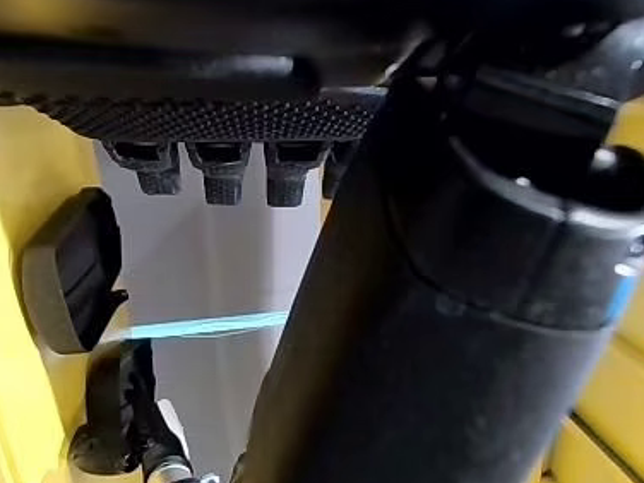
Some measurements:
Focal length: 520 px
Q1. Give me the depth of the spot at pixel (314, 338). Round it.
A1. 3 inches

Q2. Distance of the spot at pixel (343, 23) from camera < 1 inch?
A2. no

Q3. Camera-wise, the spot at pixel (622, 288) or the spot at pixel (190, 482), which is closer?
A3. the spot at pixel (622, 288)

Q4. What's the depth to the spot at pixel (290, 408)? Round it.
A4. 3 inches

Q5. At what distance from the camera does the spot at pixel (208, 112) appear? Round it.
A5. 3 inches

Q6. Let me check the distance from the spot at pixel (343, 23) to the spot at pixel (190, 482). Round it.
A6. 20 inches

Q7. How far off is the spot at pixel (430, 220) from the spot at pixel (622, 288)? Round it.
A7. 1 inch

